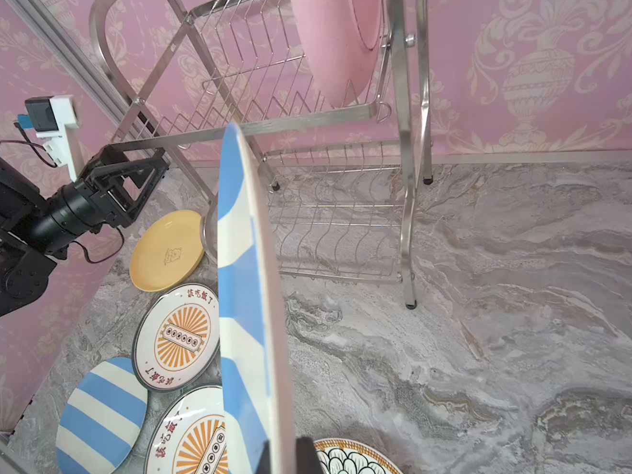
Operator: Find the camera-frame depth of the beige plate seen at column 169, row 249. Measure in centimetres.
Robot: ~75.2 centimetres
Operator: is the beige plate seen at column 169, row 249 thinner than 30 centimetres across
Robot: yes
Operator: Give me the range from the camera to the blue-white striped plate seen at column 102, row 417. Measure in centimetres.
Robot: ~60.0 centimetres
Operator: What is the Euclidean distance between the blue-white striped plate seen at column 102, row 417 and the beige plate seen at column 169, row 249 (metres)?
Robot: ~0.346 metres
